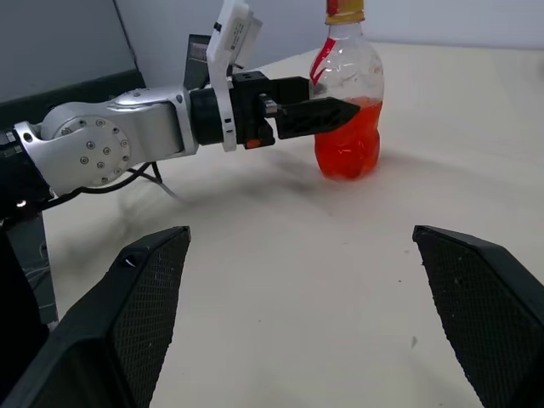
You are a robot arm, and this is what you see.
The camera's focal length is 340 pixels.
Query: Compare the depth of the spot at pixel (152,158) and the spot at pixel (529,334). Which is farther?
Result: The spot at pixel (152,158)
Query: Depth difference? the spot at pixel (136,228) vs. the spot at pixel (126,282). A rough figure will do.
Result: 26 cm
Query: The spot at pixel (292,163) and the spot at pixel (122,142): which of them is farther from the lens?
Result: The spot at pixel (292,163)
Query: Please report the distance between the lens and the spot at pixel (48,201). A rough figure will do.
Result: 27 cm
